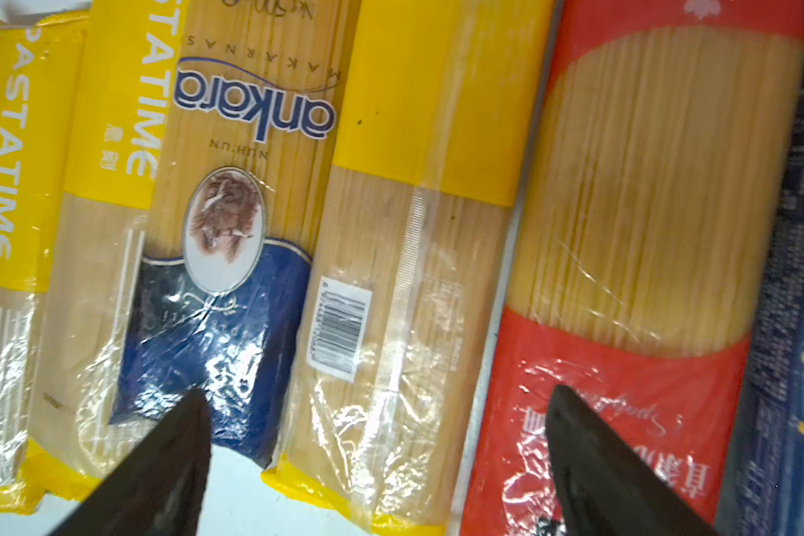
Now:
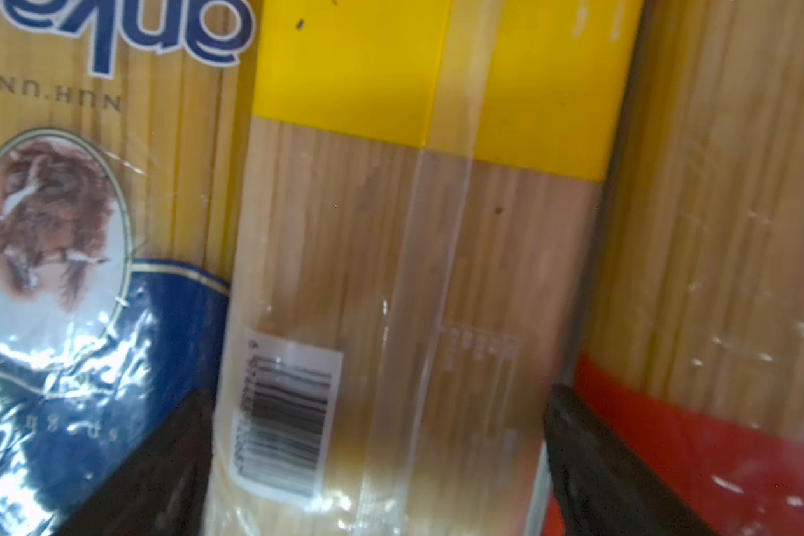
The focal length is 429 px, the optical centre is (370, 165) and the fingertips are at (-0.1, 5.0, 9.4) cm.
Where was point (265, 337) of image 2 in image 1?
[331, 281]
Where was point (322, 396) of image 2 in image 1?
[359, 315]
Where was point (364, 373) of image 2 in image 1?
[382, 303]
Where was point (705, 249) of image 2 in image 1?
[553, 243]
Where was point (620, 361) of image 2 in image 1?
[517, 302]
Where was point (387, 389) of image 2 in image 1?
[394, 312]
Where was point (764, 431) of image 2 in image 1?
[584, 337]
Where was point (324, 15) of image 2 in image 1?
[372, 119]
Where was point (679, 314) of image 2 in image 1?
[544, 276]
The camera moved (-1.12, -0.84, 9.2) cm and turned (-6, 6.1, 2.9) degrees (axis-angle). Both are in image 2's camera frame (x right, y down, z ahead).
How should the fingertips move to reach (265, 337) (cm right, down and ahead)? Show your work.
Same point in image 1: (331, 281)
Lens distortion: small
Corrected for the turn = (331, 281) rotated by (6, -6.1, -2.9) degrees = (291, 238)
Parallax in y = 238 − 337 = -99 px
Pixels from centre = 238 − 165 = 73 px
Depth = (focal length × move down − pixels from centre × move ahead) / parallax = (429 × (-0.84) − 73 × 9.2) / (-99) = (-360.36 − 671.6) / (-99) = -1031.96 / (-99) = 10.4 cm
Right of the camera ≈ -2.5 cm
Down from the camera ≈ 3.9 cm
From the fingertips = (right, down, depth) − fingertips = (-2.5, 3.9, 10.4) − (-0.1, 5.0, 9.4) = (-2.4, -1.1, 1.0) cm
Between the fingers? maybe
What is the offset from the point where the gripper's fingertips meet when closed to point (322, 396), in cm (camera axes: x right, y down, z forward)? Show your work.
Same point in image 1: (359, 315)
Lens distortion: small
Corrected for the turn = (359, 315) rotated by (6, -6.1, -2.9) degrees = (320, 269)
Parallax in y = 269 − 396 = -127 px
Pixels from centre = 269 − 165 = 104 px
Depth = (focal length × move down − pixels from centre × move ahead) / parallax = (429 × (-0.84) − 104 × 9.2) / (-127) = (-360.36 − 956.8) / (-127) = -1317.16 / (-127) = 10.4 cm
Right of the camera ≈ -1.2 cm
Down from the camera ≈ 5.3 cm
From the fingertips = (right, down, depth) − fingertips = (-1.2, 5.3, 10.4) − (-0.1, 5.0, 9.4) = (-1.1, 0.3, 1.0) cm
Between the fingers? maybe
